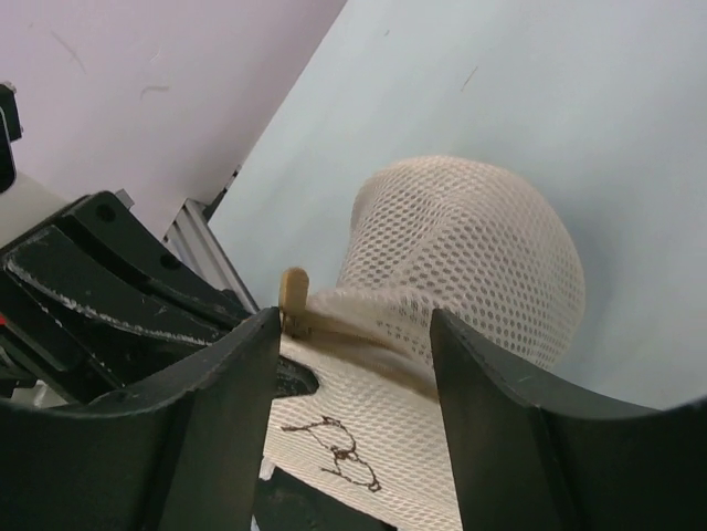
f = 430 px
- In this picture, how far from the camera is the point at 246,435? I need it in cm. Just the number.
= 10.6
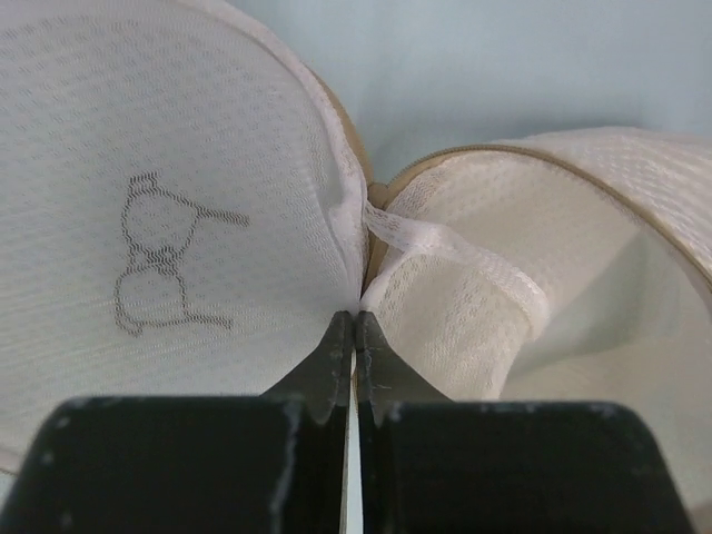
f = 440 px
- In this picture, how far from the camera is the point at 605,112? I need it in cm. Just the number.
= 17.0
